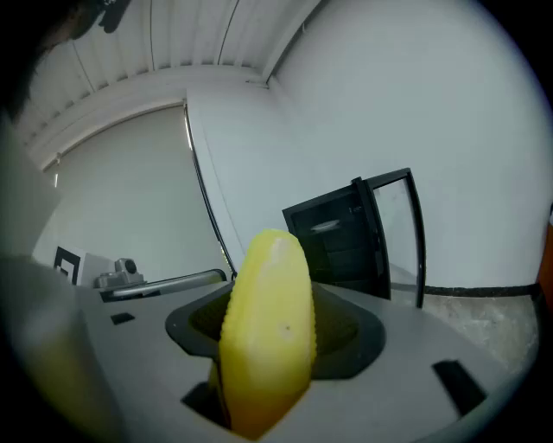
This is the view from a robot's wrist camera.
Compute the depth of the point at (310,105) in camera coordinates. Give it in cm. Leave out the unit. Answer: 100.6
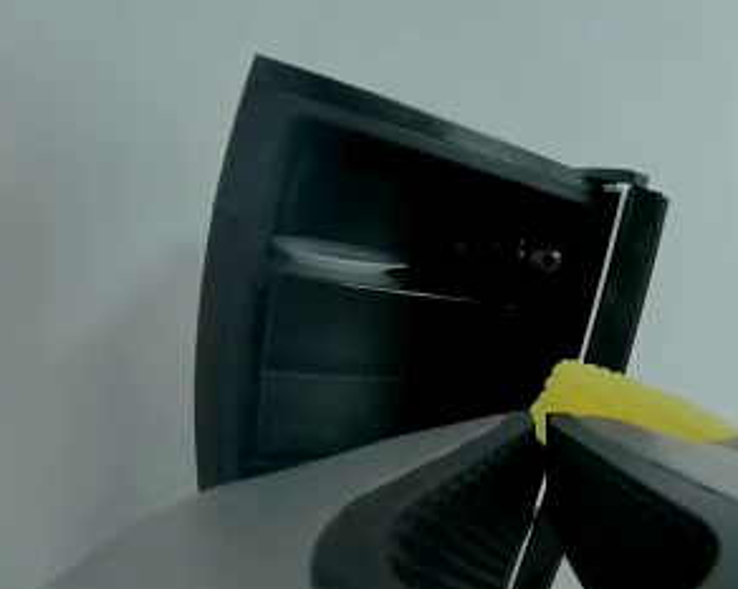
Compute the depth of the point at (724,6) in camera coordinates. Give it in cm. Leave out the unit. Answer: 60.1
